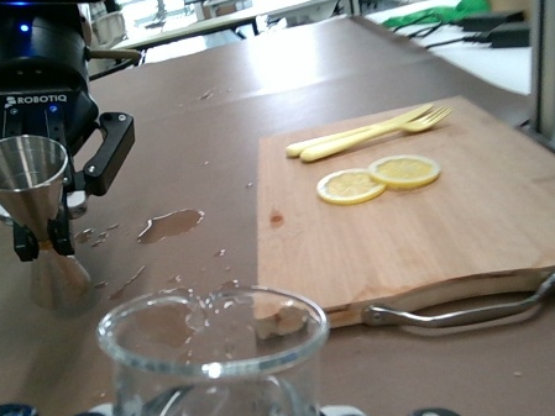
[request] How much distance separates the camera from pixel x=371, y=224 in meters?
[reply] Roughly 0.342 meters.
[request] Where in the image can you see any cup?
[reply] x=209, y=386
[request] What's the length of the vector from pixel x=336, y=56 to the jigger at x=30, y=189 in meters?
[reply] Roughly 0.861 meters.
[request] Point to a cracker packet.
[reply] No cracker packet in this image.
